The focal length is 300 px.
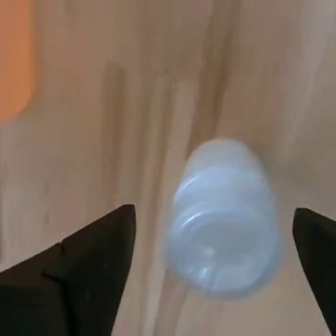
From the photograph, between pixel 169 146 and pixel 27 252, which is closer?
pixel 169 146

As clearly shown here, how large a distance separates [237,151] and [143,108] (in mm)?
46

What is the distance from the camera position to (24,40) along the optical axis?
0.445 ft

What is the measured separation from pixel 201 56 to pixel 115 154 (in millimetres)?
59

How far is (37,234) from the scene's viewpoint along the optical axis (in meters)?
0.167

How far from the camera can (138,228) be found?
155 millimetres

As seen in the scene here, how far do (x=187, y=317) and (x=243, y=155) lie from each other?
101 mm

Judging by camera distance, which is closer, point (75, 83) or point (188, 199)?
point (188, 199)

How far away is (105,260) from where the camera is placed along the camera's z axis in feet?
0.258

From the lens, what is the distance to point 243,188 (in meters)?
0.083

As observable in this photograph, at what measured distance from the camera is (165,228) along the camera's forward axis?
0.501ft

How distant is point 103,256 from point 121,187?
7.4 centimetres

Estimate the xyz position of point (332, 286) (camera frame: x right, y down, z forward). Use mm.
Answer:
(45, 32, 78)

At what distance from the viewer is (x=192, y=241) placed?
8.2 centimetres

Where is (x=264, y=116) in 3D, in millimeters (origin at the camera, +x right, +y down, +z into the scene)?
(42, -22, 128)

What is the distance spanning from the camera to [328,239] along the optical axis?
0.079 metres

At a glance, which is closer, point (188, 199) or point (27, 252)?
point (188, 199)
